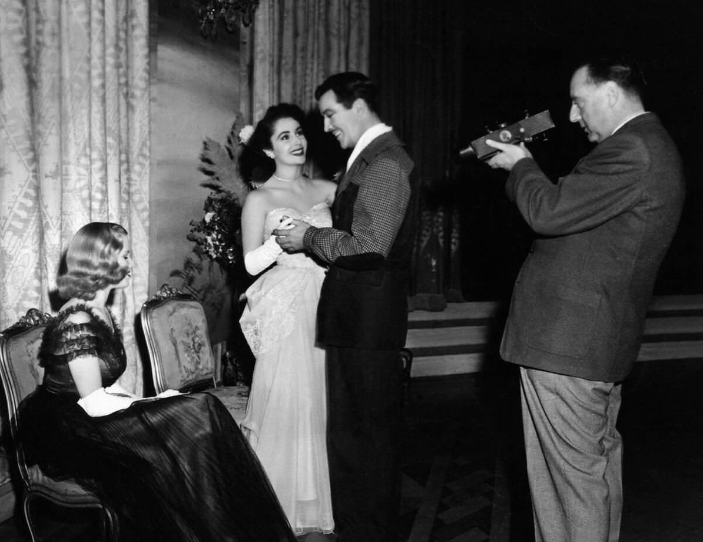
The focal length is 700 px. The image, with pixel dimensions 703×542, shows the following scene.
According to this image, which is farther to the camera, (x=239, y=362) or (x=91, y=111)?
(x=239, y=362)

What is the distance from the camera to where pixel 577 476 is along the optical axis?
2015 millimetres

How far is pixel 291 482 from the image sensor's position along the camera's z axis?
9.24 ft

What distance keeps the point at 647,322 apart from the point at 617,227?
571 centimetres

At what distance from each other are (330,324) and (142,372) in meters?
1.63

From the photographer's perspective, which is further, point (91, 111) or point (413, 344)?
point (413, 344)

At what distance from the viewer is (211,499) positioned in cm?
239

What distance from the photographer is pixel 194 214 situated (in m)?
4.28

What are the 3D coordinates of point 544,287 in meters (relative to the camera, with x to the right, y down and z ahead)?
(0.57, 0.05, 2.06)

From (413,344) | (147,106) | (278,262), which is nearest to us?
(278,262)

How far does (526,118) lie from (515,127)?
43mm

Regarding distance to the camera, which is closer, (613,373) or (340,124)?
(613,373)

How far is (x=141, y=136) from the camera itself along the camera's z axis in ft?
11.6

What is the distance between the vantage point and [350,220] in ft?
8.11

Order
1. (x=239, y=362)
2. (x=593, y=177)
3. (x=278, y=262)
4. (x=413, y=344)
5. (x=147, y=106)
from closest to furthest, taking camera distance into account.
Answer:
(x=593, y=177)
(x=278, y=262)
(x=147, y=106)
(x=239, y=362)
(x=413, y=344)

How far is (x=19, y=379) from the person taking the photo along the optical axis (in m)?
2.46

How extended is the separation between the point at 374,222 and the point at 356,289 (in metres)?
0.25

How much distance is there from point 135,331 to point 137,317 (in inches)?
3.0

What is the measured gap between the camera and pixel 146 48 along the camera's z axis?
3507mm

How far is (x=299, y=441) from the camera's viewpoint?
9.30 feet

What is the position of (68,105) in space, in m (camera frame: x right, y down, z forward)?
(-1.25, -0.73, 3.11)

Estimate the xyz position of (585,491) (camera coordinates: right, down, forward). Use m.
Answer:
(0.68, 0.64, 2.01)

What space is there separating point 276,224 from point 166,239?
144cm
